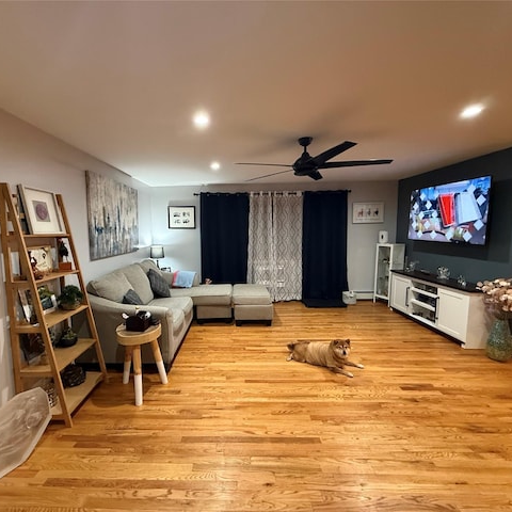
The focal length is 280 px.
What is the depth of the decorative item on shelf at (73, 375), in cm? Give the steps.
Opposite edges: (72, 363), (72, 387)
Actual size ≈ 22.2 cm
Size in pixels = 387 − 363 = 24 px
Distance from the camera = focal length × actual size / size in pixels = 280 × 22.2 / 24 = 259.0 cm
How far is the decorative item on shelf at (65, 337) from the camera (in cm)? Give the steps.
Opposite edges: (56, 339), (77, 339)
Actual size ≈ 19.1 cm
Size in pixels = 77 − 56 = 21 px
Distance from the camera = focal length × actual size / size in pixels = 280 × 19.1 / 21 = 254.7 cm
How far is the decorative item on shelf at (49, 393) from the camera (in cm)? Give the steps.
Opposite edges: (40, 380), (56, 405)
Actual size ≈ 23.9 cm
Size in pixels = √((56 − 40)² + (405 − 380)²) = 30 px
Distance from the camera = focal length × actual size / size in pixels = 280 × 23.9 / 30 = 223.1 cm
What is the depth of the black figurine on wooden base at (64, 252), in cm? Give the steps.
Opposite edges: (63, 238), (65, 270)
Actual size ≈ 29.7 cm
Size in pixels = √((65 − 63)² + (270 − 238)²) = 32 px
Distance from the camera = focal length × actual size / size in pixels = 280 × 29.7 / 32 = 259.9 cm
